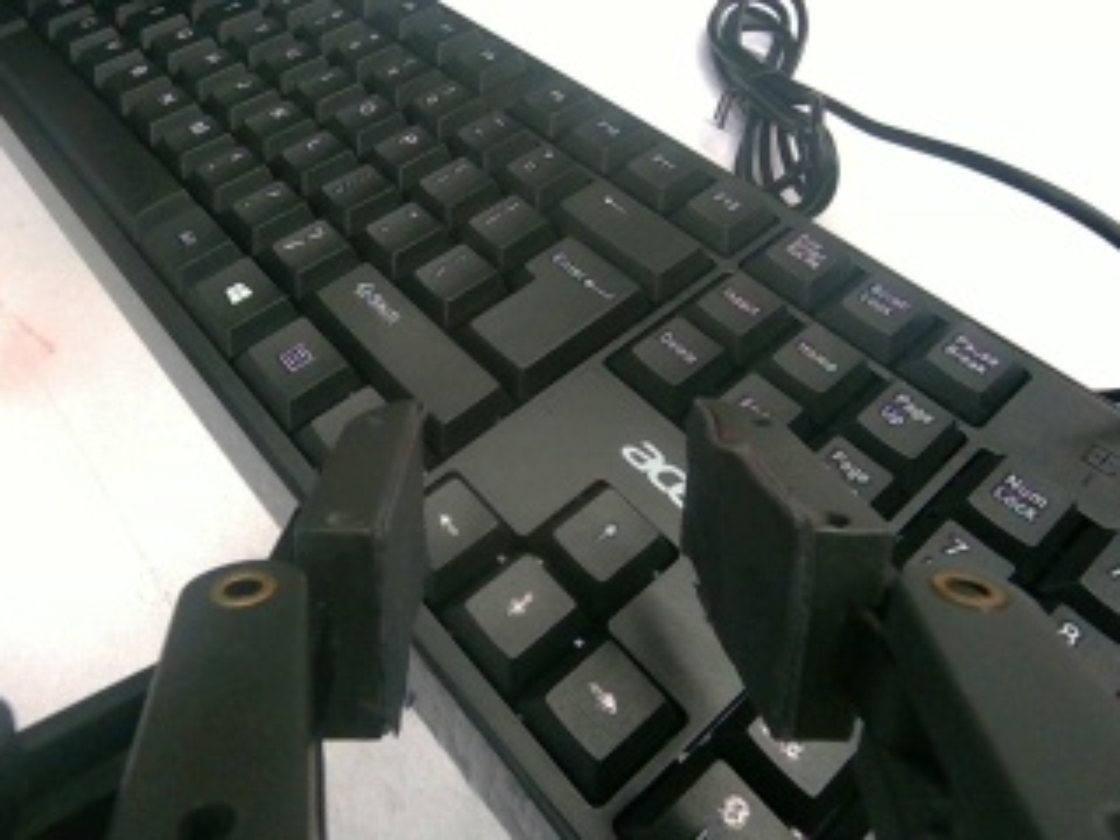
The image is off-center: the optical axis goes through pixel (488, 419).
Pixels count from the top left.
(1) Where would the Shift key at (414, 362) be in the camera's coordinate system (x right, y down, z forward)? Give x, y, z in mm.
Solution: [-15, -11, 150]
